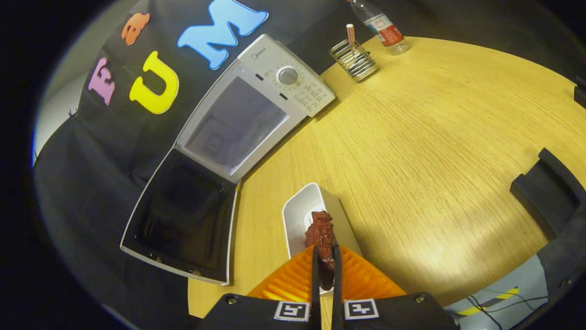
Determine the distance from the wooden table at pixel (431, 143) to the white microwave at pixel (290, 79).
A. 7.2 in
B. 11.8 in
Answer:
B
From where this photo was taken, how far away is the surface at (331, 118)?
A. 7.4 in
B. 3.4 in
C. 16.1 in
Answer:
C
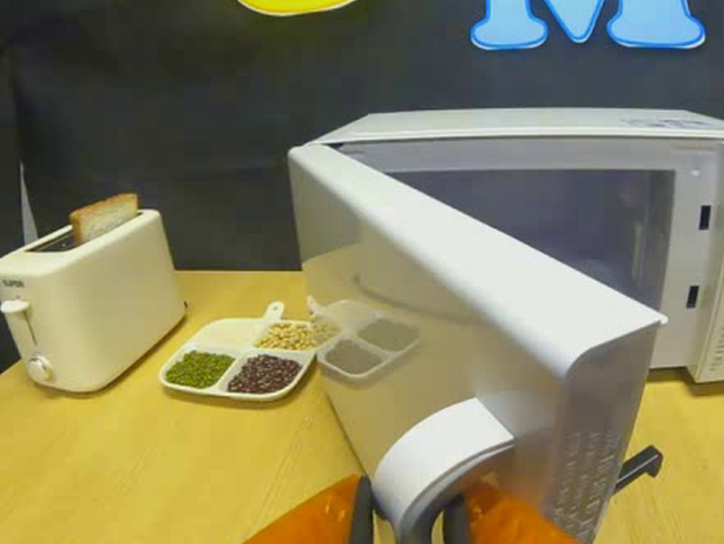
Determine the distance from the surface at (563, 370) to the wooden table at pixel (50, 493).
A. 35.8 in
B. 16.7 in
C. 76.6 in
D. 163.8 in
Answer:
B
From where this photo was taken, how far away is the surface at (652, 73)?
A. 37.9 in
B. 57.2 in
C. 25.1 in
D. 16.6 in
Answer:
C
